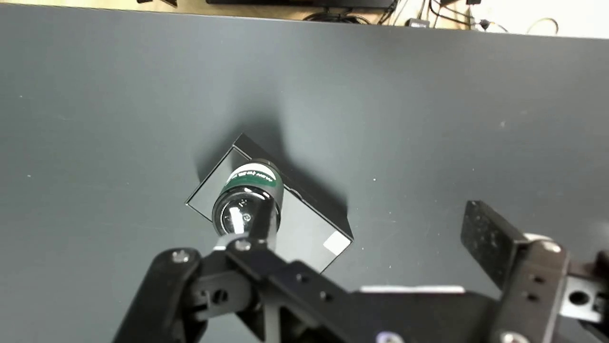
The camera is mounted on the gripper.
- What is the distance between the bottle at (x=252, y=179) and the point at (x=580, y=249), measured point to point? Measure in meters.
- 0.546 m
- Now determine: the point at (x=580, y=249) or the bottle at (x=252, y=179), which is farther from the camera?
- the point at (x=580, y=249)
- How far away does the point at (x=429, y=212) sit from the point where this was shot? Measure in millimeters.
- 532 mm
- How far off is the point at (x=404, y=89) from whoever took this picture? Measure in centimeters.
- 47.7 cm
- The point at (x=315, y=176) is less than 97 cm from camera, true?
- yes
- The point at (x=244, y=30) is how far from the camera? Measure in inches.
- 17.8 in
